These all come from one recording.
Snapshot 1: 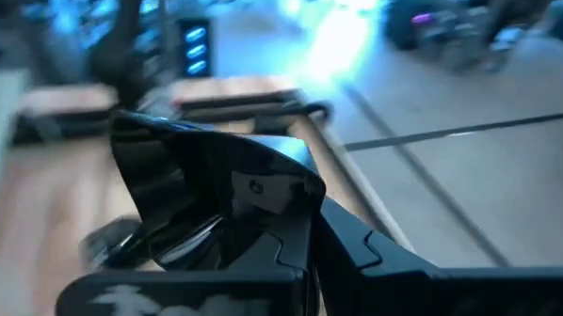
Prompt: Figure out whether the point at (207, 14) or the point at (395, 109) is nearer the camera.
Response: The point at (207, 14).

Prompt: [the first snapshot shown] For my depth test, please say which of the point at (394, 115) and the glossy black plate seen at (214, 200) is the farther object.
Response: The point at (394, 115).

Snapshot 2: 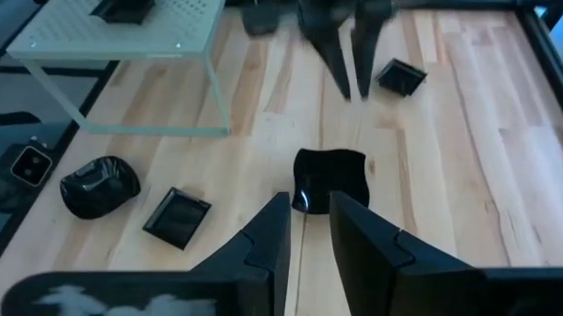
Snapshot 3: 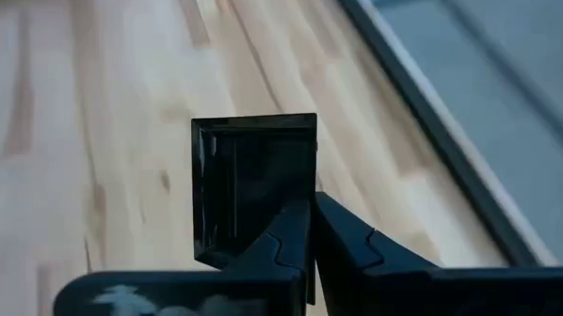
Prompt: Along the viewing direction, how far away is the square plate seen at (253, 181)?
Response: 0.13 m.

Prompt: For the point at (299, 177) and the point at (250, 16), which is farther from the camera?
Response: The point at (250, 16).

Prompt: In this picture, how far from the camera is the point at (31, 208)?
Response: 0.31 m.

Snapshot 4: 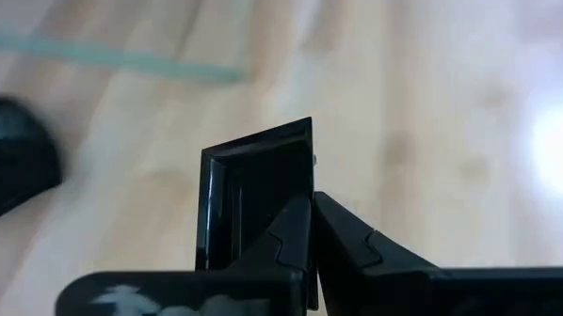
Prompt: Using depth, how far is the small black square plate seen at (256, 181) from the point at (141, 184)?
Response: 0.13 m.

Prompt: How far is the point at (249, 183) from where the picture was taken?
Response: 0.13 m.

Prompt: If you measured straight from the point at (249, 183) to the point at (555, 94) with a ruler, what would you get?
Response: 0.31 m.

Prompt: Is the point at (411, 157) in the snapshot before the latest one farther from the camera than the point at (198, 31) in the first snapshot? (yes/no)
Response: No.

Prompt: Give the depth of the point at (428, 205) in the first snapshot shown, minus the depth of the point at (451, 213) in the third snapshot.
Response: 1.45 m.

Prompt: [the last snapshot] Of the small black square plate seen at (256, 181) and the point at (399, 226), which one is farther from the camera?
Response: The point at (399, 226).

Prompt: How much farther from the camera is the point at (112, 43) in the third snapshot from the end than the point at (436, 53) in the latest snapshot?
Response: 0.06 m.

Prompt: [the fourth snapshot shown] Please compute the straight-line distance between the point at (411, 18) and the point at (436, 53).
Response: 0.05 m.

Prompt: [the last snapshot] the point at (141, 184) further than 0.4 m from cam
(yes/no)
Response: No.

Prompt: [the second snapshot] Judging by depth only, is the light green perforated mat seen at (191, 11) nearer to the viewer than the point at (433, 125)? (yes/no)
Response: Yes.

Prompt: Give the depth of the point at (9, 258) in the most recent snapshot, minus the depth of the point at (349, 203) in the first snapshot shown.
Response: -0.36 m.

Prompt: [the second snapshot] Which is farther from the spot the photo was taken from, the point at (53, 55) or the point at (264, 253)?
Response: The point at (53, 55).

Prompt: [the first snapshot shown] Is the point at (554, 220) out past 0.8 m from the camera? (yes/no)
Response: Yes.

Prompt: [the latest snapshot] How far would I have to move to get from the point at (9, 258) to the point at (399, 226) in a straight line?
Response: 0.25 m.

